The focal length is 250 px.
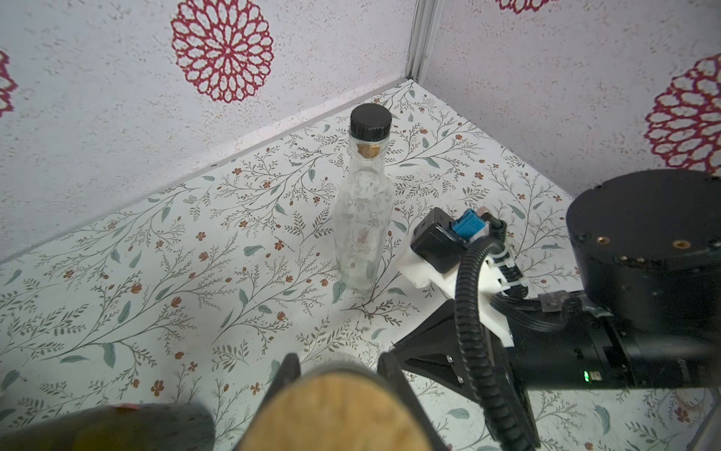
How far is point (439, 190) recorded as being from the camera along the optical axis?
18.45 inches

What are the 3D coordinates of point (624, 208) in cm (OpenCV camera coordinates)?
(14.5, -0.7, 12.9)

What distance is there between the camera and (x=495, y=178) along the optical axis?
1.573 feet

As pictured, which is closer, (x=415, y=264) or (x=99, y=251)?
(x=415, y=264)

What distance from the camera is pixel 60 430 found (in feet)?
0.555

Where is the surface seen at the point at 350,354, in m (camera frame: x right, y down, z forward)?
(0.010, 0.166, 0.337)

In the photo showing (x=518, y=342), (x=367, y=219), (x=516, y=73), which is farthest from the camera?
(x=516, y=73)

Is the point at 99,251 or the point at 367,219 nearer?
the point at 367,219

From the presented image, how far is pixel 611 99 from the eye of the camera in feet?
1.336

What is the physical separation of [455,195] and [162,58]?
53.5 centimetres

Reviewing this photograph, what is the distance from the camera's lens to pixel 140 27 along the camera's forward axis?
36.3 cm

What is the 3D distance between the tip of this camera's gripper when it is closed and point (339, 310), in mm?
280

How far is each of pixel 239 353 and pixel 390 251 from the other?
0.258 meters

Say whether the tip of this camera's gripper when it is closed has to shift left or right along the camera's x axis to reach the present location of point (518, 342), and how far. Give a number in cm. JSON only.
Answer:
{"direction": "right", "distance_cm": 12.0}

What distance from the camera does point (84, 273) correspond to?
1.337ft

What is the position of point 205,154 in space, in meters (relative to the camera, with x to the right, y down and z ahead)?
(-0.292, -0.137, 0.539)

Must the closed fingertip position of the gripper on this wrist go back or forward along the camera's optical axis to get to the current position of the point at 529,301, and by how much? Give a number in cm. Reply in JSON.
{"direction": "forward", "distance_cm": 8.4}

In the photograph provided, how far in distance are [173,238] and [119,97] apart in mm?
225

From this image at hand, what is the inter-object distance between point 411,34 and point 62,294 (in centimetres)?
85.8

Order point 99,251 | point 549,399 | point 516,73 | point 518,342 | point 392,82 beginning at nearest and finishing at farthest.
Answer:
point 518,342, point 549,399, point 99,251, point 516,73, point 392,82

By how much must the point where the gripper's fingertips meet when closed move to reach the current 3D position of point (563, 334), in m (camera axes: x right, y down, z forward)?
(0.142, 0.017, 0.066)

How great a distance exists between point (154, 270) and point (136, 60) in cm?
30.5

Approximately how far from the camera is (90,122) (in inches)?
15.74

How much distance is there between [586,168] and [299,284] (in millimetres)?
569

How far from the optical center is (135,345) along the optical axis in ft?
1.152

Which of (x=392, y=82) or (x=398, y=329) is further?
(x=392, y=82)

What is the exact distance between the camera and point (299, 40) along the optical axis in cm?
49.8
